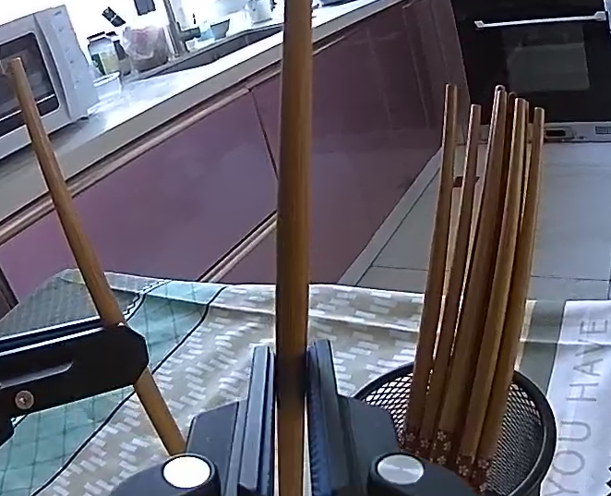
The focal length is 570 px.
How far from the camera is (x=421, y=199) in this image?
217.7cm

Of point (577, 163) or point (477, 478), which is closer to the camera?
point (477, 478)

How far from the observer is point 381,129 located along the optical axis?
6.201 ft

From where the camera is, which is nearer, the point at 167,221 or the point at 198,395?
the point at 198,395

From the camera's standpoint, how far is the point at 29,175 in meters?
0.820

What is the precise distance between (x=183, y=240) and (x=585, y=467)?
94.3cm

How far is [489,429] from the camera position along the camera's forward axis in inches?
8.26

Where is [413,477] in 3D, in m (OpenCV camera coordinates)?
(0.016, 0.034, 0.078)

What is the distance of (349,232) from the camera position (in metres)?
1.715

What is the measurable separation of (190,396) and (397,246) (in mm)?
1593

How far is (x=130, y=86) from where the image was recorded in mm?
1408

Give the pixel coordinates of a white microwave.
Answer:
[5,84]

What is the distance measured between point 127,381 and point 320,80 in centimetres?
148.0

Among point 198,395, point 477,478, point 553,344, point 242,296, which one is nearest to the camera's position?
point 477,478

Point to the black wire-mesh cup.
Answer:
(522,426)

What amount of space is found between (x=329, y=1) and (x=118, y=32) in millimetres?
842

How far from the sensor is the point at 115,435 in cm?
37.8

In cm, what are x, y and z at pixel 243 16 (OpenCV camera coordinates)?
(-23.1, -87.1, 200.0)

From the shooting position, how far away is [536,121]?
0.212m
